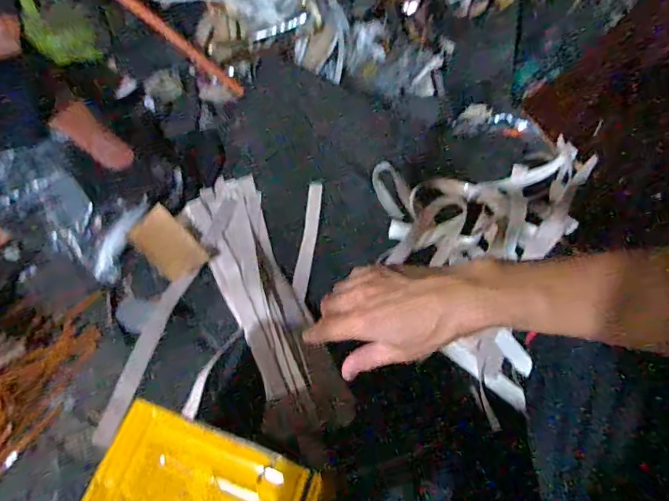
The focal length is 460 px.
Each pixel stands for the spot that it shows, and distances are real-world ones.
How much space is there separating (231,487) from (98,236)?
592 millimetres

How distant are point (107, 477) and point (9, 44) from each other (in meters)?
0.878

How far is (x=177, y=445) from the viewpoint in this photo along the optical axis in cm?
46.9

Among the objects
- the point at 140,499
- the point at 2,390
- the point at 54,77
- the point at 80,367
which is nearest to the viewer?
the point at 140,499

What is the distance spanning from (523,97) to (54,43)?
963 millimetres

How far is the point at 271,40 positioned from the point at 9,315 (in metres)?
0.761

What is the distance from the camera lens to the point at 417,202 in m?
0.886

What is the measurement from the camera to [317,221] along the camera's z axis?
2.900ft

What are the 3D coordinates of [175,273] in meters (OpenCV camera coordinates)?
(-0.284, 0.041, 0.833)

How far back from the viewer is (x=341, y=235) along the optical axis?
868mm

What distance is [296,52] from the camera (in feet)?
3.423

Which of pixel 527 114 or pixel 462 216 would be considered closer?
pixel 462 216

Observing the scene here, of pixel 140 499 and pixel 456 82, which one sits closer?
pixel 140 499

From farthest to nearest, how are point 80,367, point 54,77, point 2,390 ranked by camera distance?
point 54,77 → point 80,367 → point 2,390

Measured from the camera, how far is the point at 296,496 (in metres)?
0.443

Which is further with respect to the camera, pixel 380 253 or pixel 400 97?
pixel 400 97

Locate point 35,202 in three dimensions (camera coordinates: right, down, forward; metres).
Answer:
(-0.548, -0.088, 0.850)

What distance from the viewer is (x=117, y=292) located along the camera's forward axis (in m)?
0.829

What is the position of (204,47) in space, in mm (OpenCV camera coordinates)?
(-286, -449, 1025)

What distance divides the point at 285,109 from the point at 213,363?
589mm

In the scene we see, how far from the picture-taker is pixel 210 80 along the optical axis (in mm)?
1022

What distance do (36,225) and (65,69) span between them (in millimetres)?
334

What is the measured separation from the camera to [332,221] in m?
0.883
